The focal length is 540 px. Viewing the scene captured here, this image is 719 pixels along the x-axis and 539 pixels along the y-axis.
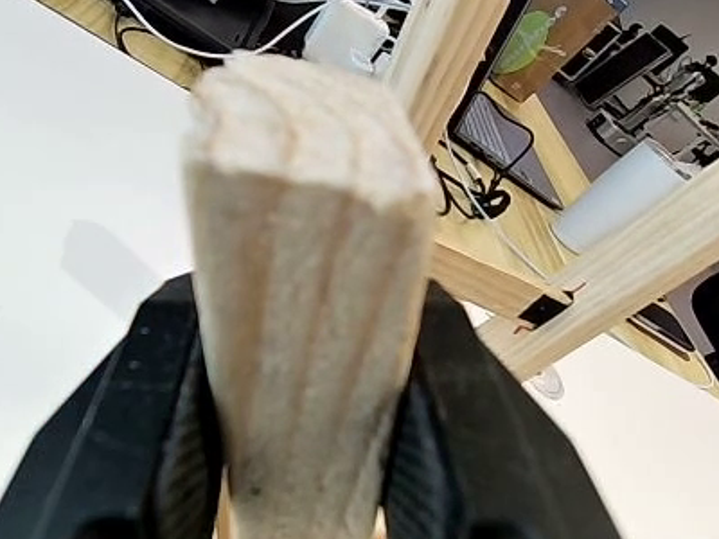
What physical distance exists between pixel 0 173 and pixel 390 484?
306 millimetres

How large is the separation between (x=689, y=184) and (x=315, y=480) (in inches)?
10.94

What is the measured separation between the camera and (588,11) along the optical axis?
125.6cm

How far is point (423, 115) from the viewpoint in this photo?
19.5cm

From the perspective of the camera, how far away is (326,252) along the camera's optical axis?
56mm

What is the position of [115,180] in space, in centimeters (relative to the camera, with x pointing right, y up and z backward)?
(-15.8, 5.8, -33.8)

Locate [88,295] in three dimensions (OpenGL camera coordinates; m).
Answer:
(-0.143, -0.014, -0.275)

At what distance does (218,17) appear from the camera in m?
0.542

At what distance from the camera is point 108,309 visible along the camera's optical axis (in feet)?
0.909

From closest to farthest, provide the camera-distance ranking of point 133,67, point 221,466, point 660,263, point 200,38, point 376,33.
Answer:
point 221,466, point 660,263, point 133,67, point 200,38, point 376,33

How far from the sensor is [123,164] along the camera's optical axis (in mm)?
352

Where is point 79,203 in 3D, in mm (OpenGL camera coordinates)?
(-166, 39, -307)

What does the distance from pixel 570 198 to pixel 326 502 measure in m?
1.044

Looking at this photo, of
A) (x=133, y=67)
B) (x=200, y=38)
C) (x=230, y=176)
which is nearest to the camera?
(x=230, y=176)

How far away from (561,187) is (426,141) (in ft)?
3.006

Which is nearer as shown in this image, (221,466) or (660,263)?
(221,466)

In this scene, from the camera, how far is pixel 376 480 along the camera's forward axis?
7.3 cm

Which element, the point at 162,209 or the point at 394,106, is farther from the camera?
the point at 162,209

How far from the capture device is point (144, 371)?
0.062 meters

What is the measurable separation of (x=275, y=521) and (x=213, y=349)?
0.100 feet

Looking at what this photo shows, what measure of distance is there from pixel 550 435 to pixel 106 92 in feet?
1.361

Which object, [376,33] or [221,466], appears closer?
[221,466]

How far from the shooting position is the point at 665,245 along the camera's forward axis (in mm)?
279
